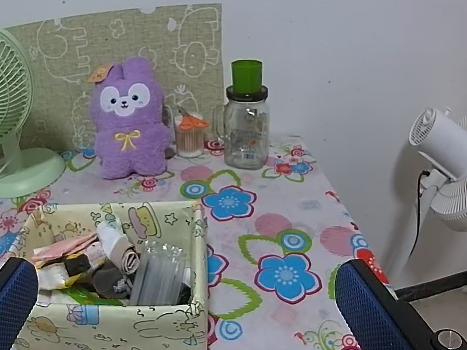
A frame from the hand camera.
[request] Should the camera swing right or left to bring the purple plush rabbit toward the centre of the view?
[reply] left
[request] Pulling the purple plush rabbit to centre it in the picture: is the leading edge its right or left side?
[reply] right
